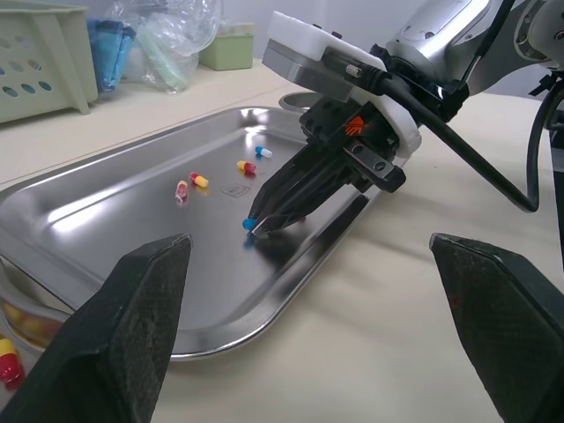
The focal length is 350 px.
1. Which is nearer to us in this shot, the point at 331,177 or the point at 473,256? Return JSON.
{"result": "point at 473,256"}
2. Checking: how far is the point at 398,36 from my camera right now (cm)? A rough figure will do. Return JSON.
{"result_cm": 22}
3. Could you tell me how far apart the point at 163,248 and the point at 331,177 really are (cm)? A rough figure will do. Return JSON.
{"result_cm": 14}
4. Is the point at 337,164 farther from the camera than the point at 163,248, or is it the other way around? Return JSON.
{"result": "point at 337,164"}
